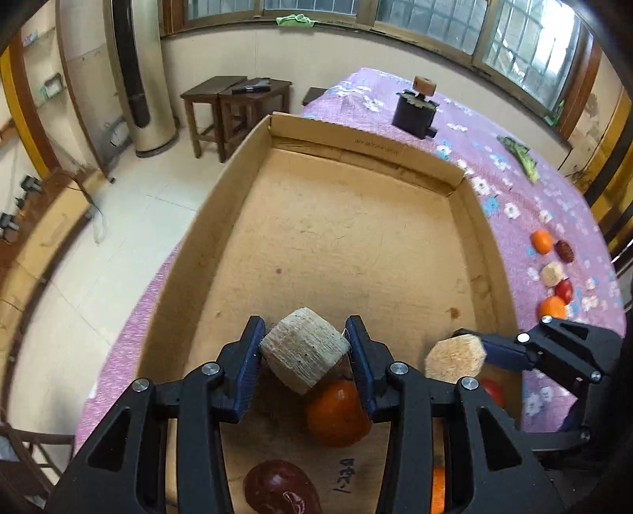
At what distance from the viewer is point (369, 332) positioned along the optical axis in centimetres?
13.4

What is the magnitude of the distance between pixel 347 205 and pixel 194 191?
4.219ft

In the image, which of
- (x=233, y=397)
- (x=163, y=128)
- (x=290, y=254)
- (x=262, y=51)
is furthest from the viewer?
(x=163, y=128)

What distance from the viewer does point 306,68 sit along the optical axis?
1.045m

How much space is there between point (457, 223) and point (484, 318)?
0.324ft

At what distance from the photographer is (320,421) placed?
0.281 feet

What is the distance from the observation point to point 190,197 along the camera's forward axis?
121.6cm

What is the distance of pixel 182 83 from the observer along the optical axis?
4.129 feet

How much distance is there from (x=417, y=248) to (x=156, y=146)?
6.087 feet

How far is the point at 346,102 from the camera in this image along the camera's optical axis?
0.306 metres

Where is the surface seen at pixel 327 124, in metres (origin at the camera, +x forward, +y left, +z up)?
(0.194, -0.021, 0.121)

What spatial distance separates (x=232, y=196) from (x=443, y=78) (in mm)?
1331

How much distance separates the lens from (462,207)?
199 millimetres

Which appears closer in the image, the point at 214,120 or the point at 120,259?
the point at 120,259

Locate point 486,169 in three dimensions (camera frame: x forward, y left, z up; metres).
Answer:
(0.264, -0.264, 0.130)

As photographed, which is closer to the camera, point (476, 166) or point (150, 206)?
point (476, 166)

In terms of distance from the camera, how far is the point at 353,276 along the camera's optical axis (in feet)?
0.501

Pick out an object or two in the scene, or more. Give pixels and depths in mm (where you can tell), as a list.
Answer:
- purple floral cloth (510, 166)
- windows (530, 43)
- tiled floor (131, 221): 1096 mm
- green rag (294, 19)
- small black box (415, 112): 265 mm
